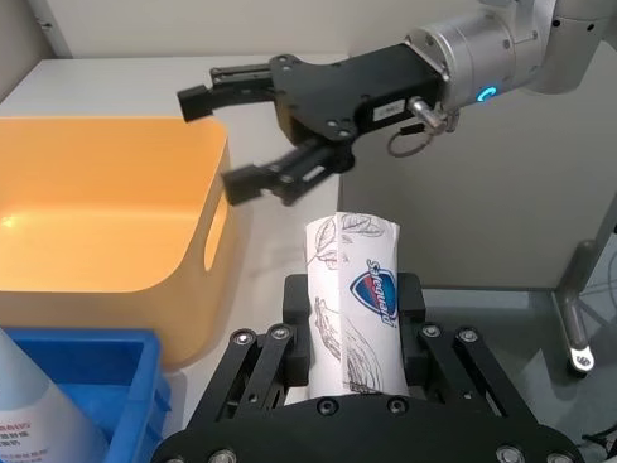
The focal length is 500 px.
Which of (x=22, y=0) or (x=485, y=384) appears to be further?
(x=22, y=0)

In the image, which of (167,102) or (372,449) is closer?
(372,449)

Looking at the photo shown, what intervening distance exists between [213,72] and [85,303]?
0.578 feet

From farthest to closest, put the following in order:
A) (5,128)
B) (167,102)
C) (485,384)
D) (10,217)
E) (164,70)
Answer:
1. (164,70)
2. (167,102)
3. (10,217)
4. (5,128)
5. (485,384)

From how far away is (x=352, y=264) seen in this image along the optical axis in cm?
15.6

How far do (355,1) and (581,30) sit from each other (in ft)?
1.779

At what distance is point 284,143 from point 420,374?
0.543 meters

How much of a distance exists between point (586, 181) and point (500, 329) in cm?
51.8

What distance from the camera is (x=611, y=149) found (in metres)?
0.994

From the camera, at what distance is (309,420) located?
11.1 cm

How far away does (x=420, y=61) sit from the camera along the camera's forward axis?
300 mm

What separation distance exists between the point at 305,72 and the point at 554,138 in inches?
33.86

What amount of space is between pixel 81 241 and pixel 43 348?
0.185 meters

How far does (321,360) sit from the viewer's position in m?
0.148

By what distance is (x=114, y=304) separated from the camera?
33.9 centimetres

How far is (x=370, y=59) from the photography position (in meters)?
0.301

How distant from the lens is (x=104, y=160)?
1.695 ft

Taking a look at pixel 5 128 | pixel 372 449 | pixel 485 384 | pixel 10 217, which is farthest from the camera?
pixel 10 217

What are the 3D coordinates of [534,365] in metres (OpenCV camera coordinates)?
(0.612, 0.363, 1.305)

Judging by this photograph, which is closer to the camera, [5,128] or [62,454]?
[62,454]

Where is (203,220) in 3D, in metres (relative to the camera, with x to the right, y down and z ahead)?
(-0.078, -0.008, 0.377)

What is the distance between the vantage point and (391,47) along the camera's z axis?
31.1cm

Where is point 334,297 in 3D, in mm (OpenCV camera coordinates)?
(8, 20, 152)
